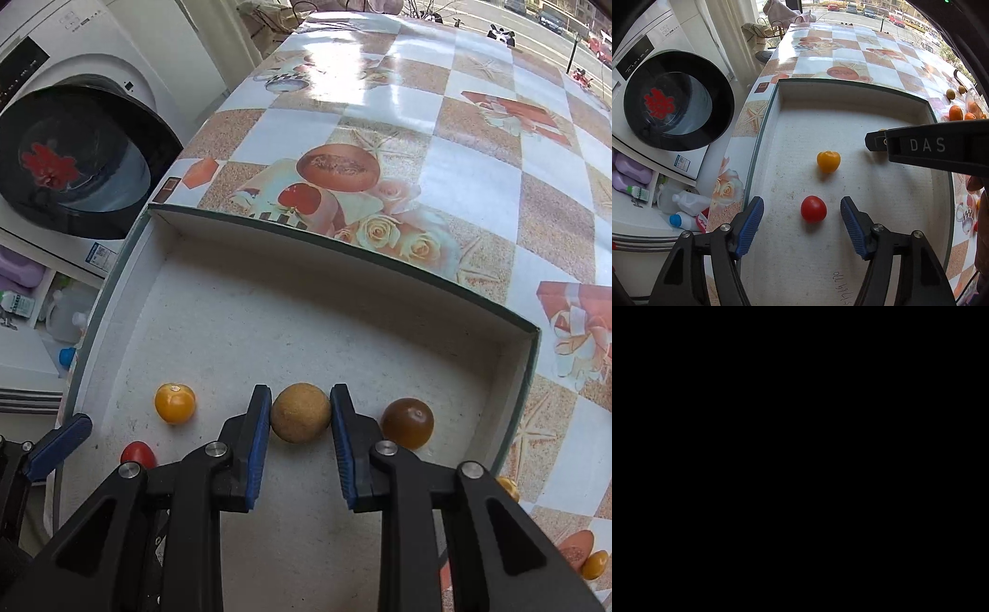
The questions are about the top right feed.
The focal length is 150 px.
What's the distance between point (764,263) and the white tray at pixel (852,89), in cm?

about 21.6 cm

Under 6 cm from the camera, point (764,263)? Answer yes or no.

no

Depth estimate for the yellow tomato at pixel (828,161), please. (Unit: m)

about 0.127 m

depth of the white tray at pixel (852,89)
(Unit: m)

about 0.154 m

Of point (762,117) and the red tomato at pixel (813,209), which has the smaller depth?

the red tomato at pixel (813,209)

